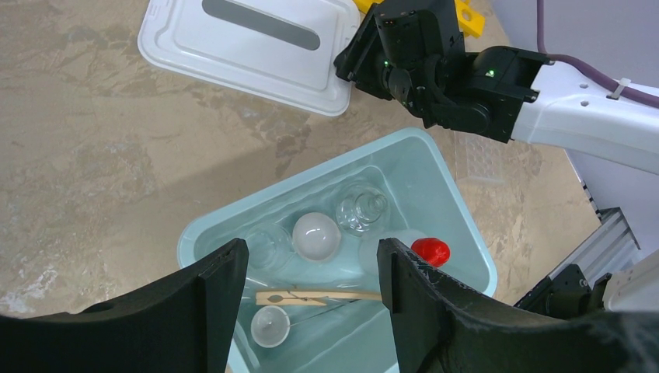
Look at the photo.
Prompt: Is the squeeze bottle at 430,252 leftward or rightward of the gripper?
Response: right

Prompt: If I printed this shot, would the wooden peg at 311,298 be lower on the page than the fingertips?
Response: yes

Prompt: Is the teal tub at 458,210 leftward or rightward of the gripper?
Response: right

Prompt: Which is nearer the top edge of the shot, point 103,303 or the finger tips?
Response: the finger tips

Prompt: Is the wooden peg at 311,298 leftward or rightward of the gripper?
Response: left

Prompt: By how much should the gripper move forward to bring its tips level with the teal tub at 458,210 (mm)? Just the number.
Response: 156

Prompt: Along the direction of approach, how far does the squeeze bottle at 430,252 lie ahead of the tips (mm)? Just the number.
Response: 108

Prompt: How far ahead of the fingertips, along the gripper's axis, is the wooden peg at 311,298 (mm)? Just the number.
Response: 96

